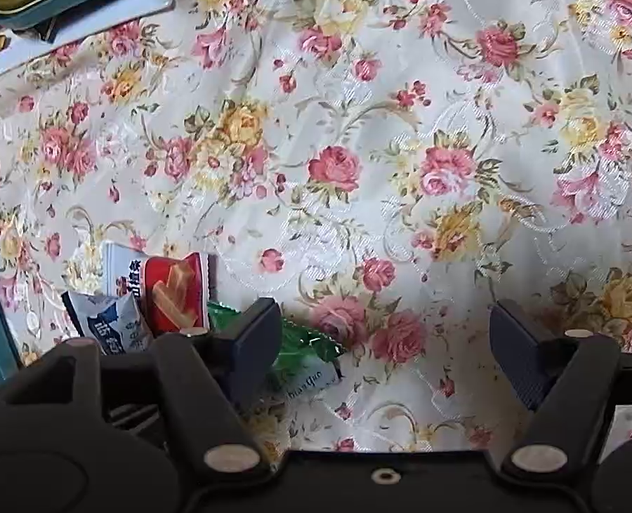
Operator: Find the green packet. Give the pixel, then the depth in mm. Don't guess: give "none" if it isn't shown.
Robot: (307,353), 263 mm
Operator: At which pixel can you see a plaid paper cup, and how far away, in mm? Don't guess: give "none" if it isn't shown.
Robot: none
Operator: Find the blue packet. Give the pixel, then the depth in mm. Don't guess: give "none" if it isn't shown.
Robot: (114,328), 262 mm
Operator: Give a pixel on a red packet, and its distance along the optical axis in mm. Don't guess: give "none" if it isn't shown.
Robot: (173,283), 274 mm
